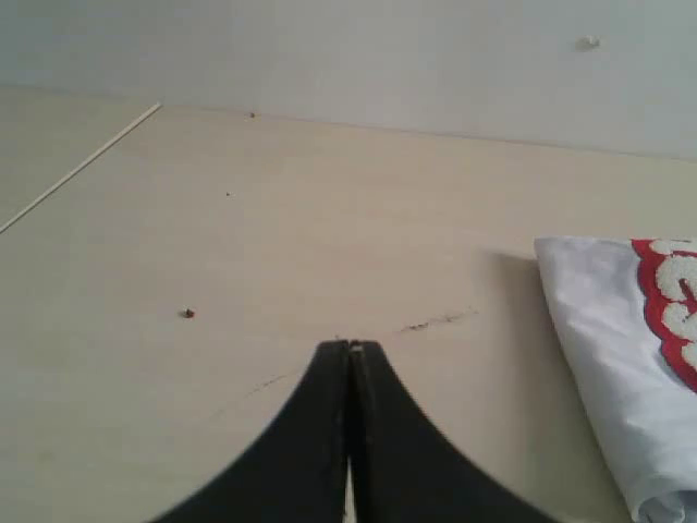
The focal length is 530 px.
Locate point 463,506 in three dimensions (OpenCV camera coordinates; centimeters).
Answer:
(1.3, 3.0, 6.1)

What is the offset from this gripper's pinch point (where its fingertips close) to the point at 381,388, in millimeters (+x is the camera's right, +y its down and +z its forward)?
(4, -6, -27)

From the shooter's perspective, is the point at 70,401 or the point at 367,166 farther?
the point at 367,166

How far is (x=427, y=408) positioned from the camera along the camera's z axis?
0.323 metres

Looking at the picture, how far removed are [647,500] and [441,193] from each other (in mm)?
335

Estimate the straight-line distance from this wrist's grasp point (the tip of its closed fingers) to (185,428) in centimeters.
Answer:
22.3

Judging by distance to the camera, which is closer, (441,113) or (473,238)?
(473,238)

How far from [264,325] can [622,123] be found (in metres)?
0.485

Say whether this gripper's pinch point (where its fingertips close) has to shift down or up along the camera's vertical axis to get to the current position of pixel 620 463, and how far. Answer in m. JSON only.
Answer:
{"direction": "down", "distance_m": 0.081}

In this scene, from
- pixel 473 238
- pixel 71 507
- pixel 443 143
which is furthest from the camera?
pixel 443 143

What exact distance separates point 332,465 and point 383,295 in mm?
339

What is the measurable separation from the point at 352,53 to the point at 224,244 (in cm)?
29.5

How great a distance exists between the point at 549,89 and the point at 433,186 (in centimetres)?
18.8

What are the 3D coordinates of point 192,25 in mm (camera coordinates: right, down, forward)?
(-181, -248, 632)

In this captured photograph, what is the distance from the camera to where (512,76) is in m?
0.607

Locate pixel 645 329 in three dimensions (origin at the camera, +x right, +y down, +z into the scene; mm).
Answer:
(190, 58, 344)

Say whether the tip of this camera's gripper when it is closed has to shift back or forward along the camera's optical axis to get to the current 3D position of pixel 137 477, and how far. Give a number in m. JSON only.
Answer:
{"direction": "forward", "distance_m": 0.163}

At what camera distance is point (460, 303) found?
403 mm

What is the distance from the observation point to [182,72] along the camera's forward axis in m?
0.674

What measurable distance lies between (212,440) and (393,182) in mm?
334

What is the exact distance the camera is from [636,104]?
1.979 feet

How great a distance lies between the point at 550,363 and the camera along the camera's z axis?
35.5 centimetres

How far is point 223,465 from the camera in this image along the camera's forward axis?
0.289 m

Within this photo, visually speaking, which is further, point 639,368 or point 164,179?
point 164,179

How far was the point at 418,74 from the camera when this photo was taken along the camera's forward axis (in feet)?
2.044

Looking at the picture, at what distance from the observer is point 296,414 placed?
0.085m

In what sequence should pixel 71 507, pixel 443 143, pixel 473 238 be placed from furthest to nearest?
pixel 443 143 > pixel 473 238 > pixel 71 507
